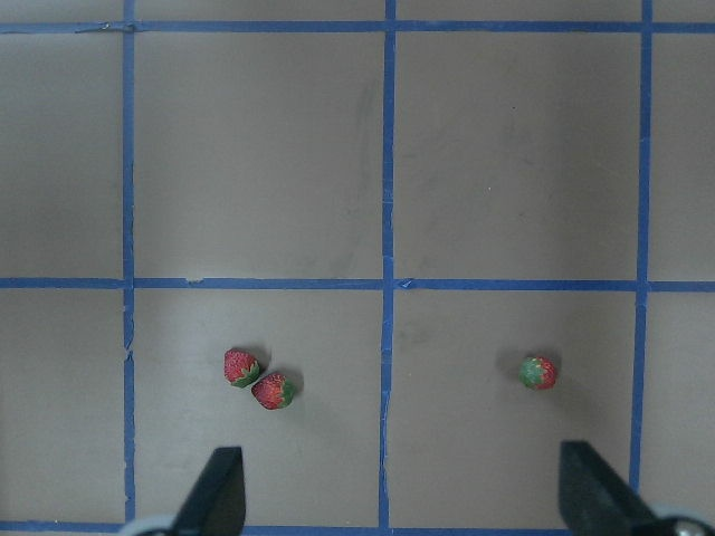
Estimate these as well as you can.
### Give me the width of the single strawberry, please.
[A] 1.6cm
[B] 3.3cm
[C] 6.8cm
[D] 0.8cm
B

### Need depth of the single strawberry from the camera.
[A] 85.1cm
[B] 46.1cm
B

